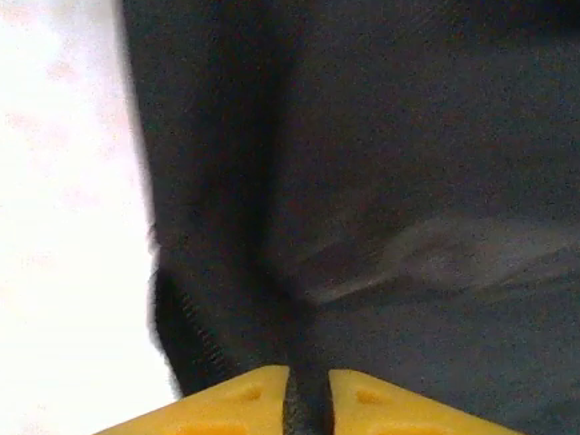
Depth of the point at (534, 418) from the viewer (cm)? 23.9
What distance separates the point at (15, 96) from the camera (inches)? 8.7
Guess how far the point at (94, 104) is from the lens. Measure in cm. 22.4
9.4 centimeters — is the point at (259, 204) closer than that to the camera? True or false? false
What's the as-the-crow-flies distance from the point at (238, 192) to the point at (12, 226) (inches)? 4.1
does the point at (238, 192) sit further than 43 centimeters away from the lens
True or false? false
